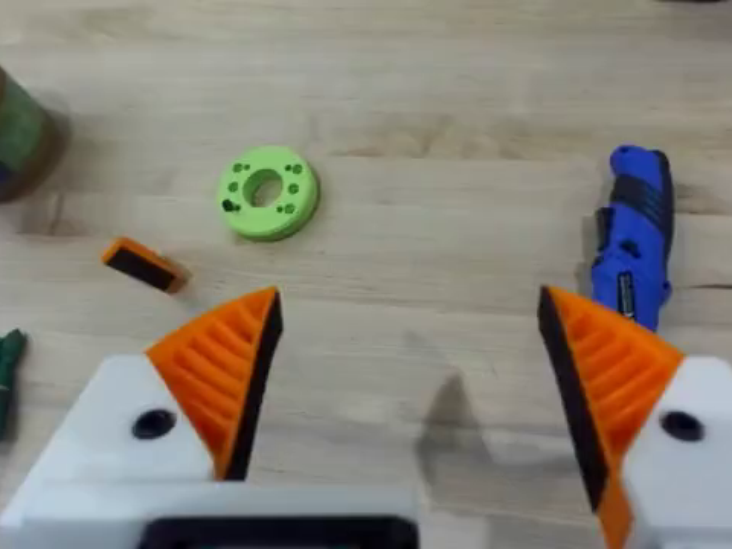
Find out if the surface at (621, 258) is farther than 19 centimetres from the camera yes
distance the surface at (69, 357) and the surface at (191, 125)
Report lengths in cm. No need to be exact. 24
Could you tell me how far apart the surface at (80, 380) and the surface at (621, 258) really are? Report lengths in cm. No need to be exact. 46
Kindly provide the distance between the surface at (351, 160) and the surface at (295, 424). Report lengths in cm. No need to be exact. 24
